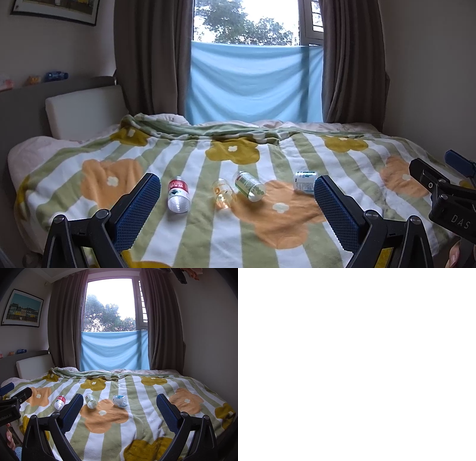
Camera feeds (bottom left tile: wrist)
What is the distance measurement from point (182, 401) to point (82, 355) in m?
1.418

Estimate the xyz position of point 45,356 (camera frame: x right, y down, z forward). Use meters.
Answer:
(-1.079, -0.184, 1.006)

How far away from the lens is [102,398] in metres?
0.628

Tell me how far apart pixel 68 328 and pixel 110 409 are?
1181mm

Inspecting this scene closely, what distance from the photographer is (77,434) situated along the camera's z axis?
1.000ft

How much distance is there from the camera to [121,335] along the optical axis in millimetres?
1322

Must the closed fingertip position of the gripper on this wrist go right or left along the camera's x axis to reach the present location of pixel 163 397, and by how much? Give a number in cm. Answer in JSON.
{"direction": "right", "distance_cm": 5.2}

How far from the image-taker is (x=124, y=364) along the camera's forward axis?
4.646 ft

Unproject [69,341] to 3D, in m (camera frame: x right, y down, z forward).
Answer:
(-0.697, -0.392, 1.101)

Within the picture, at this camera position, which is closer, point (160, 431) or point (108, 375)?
point (160, 431)

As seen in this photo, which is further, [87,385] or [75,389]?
[87,385]

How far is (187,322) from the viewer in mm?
881

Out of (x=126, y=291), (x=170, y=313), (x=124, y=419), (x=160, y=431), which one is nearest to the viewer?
(x=160, y=431)

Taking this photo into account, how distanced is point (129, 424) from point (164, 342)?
1.179 meters

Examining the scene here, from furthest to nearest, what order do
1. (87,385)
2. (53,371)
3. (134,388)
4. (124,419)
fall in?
1. (53,371)
2. (87,385)
3. (134,388)
4. (124,419)

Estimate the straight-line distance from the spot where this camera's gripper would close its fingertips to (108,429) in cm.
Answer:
33.6

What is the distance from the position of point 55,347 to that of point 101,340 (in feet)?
2.442

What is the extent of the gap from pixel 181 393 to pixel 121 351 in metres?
1.027

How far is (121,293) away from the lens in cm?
115.5

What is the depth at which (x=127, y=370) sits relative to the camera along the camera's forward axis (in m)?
1.117

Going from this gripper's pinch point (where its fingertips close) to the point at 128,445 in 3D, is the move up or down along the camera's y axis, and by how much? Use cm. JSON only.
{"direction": "down", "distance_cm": 25.6}

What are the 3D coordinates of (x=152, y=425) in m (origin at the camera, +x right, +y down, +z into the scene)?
(0.154, 0.262, 0.351)

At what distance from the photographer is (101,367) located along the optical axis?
1413mm

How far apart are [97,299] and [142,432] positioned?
1739mm

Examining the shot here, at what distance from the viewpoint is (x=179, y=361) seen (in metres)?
1.182

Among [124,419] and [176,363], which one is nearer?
[124,419]

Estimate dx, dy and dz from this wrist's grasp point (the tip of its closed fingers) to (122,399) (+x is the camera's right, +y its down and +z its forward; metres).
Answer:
(0.019, 0.139, 0.384)
